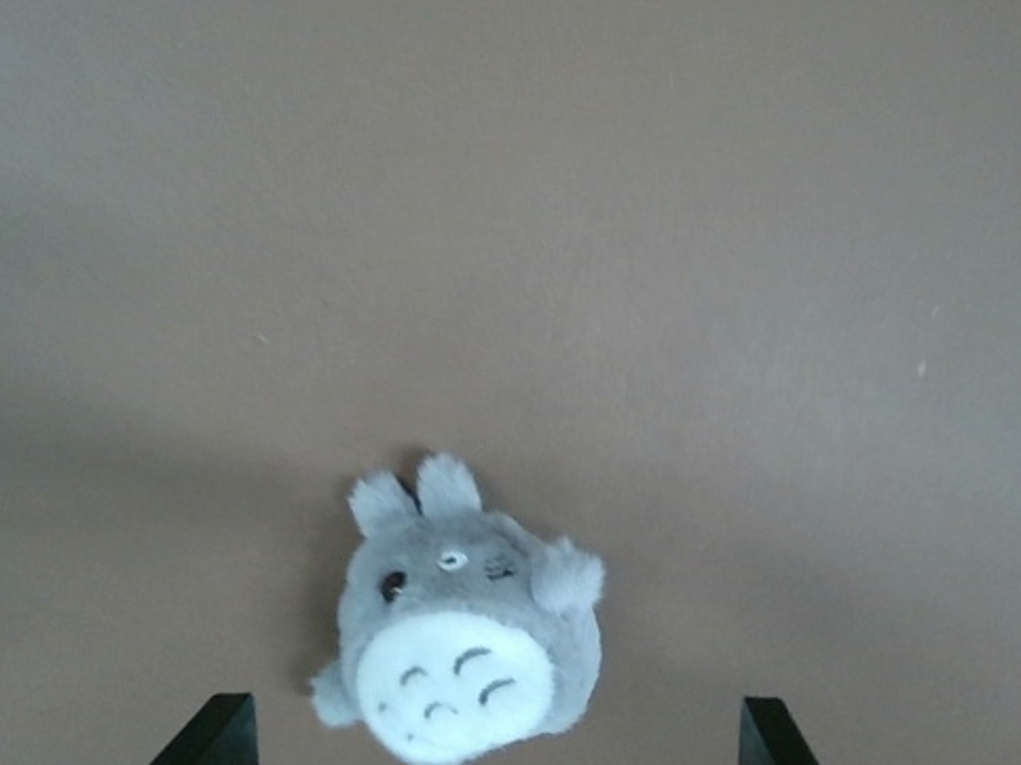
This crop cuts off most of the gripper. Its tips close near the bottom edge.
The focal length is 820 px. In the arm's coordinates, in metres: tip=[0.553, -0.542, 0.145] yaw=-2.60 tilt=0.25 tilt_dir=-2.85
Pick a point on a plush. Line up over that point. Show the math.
Plush: pixel (470, 637)
Where the gripper would land: (450, 612)
Gap right in the image ≈ 0.004 m
Gap up in the image ≈ -0.006 m
Image right, in the arm's axes = (cos(yaw), sin(yaw)) = (cos(-2.60), sin(-2.60)) = (-0.857, -0.516)
Image up, in the arm's axes = (-sin(yaw), cos(yaw)) = (0.516, -0.857)
Move = gap right × image right + gap up × image up = 0.004 × (-0.857, -0.516) + (-0.006) × (0.516, -0.857) = (-0.007, 0.003) m
Target = tip + move = (0.553, -0.542) + (-0.007, 0.003) = (0.546, -0.539) m
Length of the move = √((-0.007)² + 0.003²) = 0.008 m
Lined up to begin with (within 0.02 m)? 0.008 < 0.02, so yes
